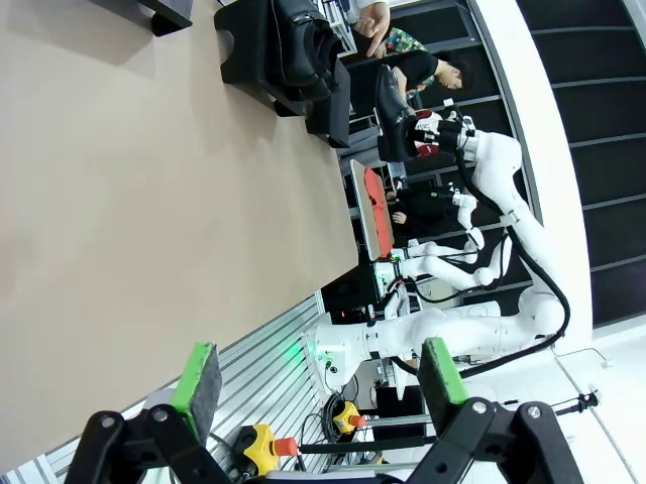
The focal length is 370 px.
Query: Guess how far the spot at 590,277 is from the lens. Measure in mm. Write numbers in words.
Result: three thousand nine hundred twenty-two millimetres
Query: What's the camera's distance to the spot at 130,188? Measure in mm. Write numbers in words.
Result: three hundred twenty-nine millimetres
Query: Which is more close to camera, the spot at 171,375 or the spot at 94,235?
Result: the spot at 94,235
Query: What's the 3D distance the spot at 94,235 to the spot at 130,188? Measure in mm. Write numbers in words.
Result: seventy-two millimetres
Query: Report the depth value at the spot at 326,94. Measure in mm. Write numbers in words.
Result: six hundred twenty-four millimetres
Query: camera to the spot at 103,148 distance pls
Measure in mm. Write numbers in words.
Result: two hundred ninety-eight millimetres
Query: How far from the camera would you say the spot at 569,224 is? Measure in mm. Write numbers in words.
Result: three thousand nine hundred fifty millimetres
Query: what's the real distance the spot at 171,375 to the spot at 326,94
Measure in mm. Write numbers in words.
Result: five hundred twenty-five millimetres
